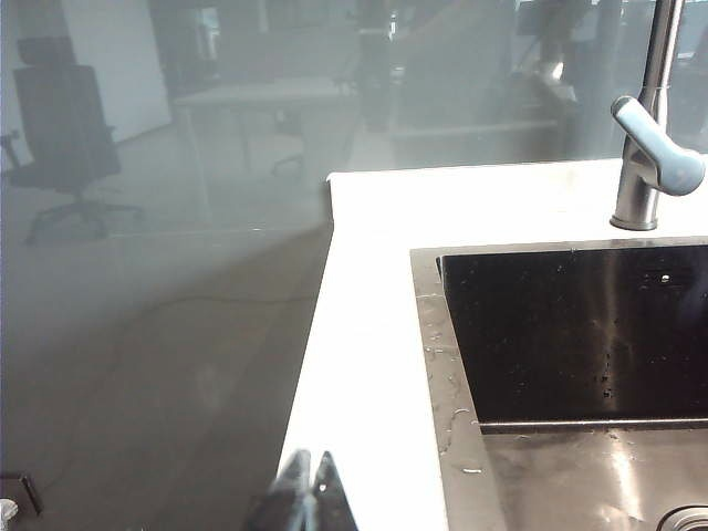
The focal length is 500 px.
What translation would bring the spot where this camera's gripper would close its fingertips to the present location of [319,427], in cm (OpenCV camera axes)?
(-1.4, 4.6, 16.6)

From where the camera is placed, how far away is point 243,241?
656 mm

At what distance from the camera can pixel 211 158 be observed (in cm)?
61.4

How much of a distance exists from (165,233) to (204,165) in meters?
0.11

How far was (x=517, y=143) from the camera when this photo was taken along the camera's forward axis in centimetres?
59.6

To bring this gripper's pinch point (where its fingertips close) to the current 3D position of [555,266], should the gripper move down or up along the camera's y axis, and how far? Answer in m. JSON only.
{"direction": "up", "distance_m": 0.039}

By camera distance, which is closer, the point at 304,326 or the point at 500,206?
the point at 500,206

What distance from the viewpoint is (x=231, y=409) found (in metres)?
0.77

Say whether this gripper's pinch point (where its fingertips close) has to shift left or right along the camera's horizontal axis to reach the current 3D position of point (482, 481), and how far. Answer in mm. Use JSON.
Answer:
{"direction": "right", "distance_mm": 61}

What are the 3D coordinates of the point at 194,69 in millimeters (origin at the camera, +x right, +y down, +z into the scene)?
(-193, -225, 574)

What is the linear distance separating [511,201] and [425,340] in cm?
32.5

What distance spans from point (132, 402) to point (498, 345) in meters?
0.57

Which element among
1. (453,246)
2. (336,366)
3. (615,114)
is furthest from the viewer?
(453,246)

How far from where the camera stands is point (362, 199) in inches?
24.33

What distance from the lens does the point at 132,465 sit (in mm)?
826

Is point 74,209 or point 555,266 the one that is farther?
point 74,209

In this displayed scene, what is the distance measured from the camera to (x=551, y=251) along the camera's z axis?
477 millimetres

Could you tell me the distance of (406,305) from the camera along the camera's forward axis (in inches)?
15.33

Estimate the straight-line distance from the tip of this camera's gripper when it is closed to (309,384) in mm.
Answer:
205

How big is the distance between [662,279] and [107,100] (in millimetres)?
629

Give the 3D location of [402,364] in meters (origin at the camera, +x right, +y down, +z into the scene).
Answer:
(0.024, 0.061, 0.314)

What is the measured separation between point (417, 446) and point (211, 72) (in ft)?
1.62

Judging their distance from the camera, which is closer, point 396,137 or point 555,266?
point 555,266

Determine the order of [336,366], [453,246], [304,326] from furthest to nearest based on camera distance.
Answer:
[304,326] → [453,246] → [336,366]

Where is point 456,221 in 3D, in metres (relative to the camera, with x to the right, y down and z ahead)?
(0.110, -0.054, 0.596)

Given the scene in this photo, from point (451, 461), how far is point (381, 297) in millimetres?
186

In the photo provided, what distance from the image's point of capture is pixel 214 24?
556 millimetres
